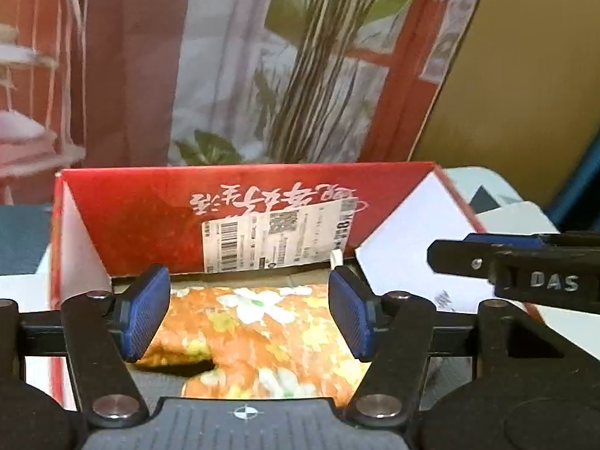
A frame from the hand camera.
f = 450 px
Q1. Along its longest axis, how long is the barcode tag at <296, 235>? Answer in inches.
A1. close to 5.1 inches

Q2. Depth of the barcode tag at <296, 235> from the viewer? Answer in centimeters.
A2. Roughly 37.3 centimeters from the viewpoint.

